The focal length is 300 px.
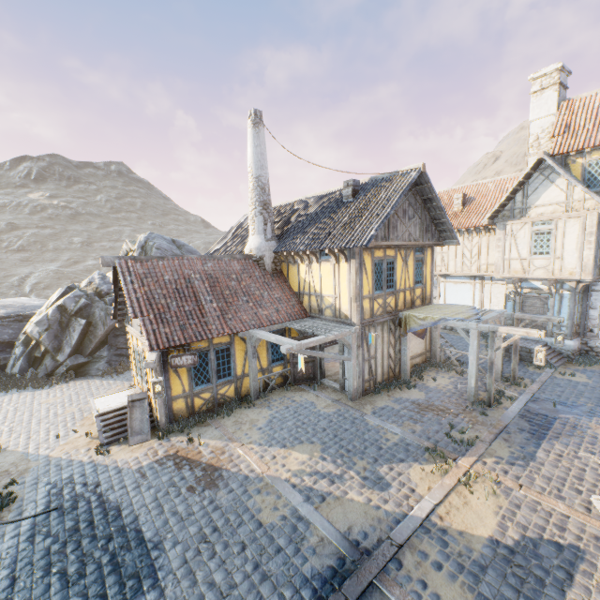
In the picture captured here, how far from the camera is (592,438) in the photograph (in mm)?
8781

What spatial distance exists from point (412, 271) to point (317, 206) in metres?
5.47

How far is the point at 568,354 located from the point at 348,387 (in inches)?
459

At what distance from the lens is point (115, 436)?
381 inches

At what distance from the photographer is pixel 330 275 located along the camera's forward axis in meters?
12.0

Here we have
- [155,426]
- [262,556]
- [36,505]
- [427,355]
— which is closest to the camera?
[262,556]

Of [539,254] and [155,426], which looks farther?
[539,254]

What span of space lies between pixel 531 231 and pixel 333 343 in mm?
12087

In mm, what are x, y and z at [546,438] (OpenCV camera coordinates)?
(7274, 4087, 8867)

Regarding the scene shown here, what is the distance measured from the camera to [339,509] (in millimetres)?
6691

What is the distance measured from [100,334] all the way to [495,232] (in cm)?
2293

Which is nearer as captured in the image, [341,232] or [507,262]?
[341,232]

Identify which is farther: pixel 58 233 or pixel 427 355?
pixel 58 233

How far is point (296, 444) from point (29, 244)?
225ft

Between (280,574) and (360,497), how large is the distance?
7.91 feet

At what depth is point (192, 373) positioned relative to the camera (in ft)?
34.7

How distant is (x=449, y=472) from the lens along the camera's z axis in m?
7.60

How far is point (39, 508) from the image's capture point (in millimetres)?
7062

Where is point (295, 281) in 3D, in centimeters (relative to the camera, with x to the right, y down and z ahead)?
(-19, -84, 1379)

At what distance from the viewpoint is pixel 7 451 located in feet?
30.6

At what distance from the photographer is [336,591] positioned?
5016 millimetres

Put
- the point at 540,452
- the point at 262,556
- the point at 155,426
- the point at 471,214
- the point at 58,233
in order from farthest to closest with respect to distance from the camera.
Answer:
the point at 58,233 → the point at 471,214 → the point at 155,426 → the point at 540,452 → the point at 262,556

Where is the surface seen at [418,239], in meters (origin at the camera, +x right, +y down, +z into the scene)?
(5.13, -2.62, 12.98)
